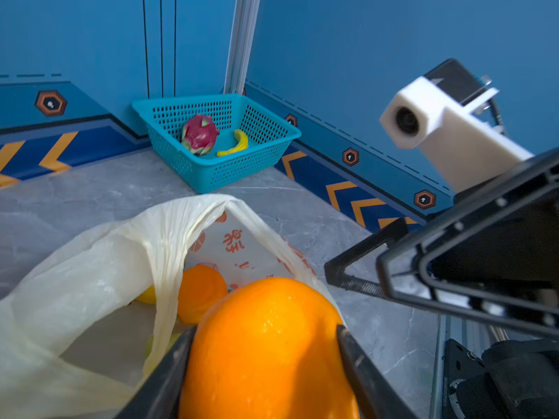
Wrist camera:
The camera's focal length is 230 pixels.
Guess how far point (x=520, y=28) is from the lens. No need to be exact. About 404 mm from the camera.
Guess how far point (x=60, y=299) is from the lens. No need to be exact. About 140 mm from the camera.
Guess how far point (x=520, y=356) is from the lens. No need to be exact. About 291 mm from the camera.
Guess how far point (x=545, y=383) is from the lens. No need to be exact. About 268 mm from the camera.
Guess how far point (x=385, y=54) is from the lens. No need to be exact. About 510 mm from the camera.
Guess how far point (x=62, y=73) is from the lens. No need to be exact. About 388 mm from the camera.
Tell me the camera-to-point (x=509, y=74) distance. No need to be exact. 430 mm or so.
